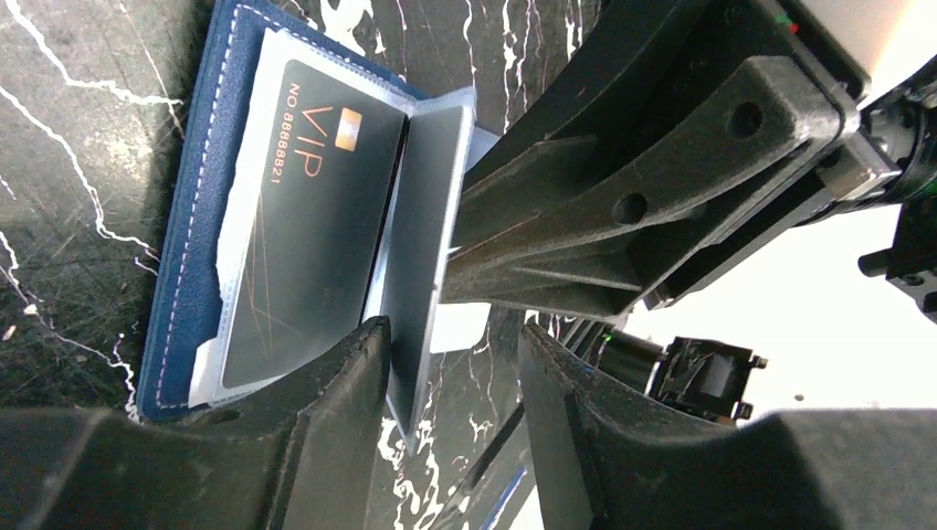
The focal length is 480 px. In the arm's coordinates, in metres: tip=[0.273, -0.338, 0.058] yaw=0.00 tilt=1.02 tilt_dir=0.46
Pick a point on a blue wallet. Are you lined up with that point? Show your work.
Blue wallet: pixel (187, 303)
Where the gripper would land if it went straight down: (371, 294)
Error right in the picture: about -0.058 m
Error up in the picture: about 0.025 m
Picture right, in the arm's axes = (cos(yaw), sin(yaw)) = (cos(0.00), sin(0.00)) = (1.000, 0.000)
Picture up, in the arm's axes = (-sin(yaw), cos(yaw)) = (0.000, 1.000)
Move = error right * picture right + error up * picture up = -0.058 * (1.000, 0.000) + 0.025 * (0.000, 1.000) = (-0.058, 0.025) m
Goal = tip + move = (0.273, -0.338) + (-0.058, 0.025) = (0.215, -0.313) m
Length of the move = sqrt((-0.058)^2 + 0.025^2) = 0.063 m
Lined up (within 0.02 m)? 0.063 >= 0.02, so no
